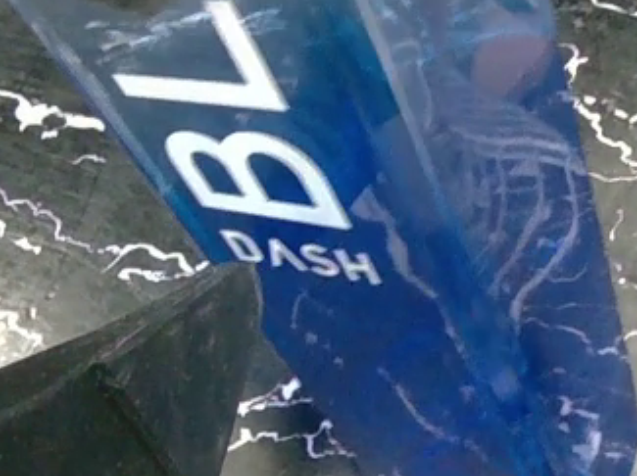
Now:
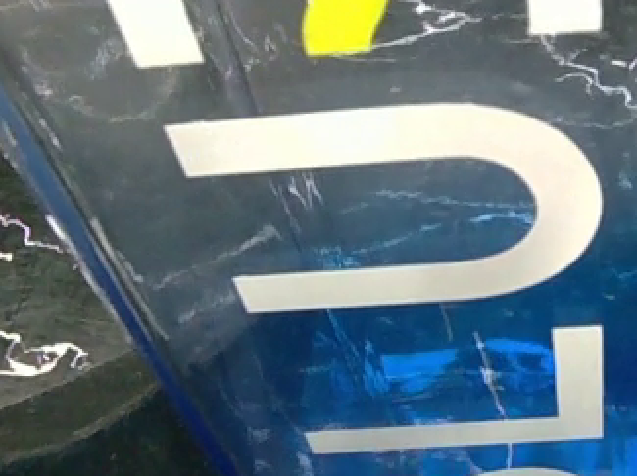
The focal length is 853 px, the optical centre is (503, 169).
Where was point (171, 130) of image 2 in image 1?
out of view
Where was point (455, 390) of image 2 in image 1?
out of view
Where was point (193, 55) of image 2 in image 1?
out of view
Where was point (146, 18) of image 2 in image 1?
out of view
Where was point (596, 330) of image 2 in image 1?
out of view
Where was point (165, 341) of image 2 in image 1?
on the gripper
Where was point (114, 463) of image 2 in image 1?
on the gripper
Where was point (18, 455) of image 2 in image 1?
on the gripper
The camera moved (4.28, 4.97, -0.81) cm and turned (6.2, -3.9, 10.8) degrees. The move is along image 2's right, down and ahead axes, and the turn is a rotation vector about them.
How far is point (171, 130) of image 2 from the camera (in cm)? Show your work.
Match in image 1: out of view, so can't triangulate
Depth by eye ≈ 5.9 cm
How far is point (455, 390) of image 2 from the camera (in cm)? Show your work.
Match in image 1: out of view, so can't triangulate
Depth by eye ≈ 7.7 cm
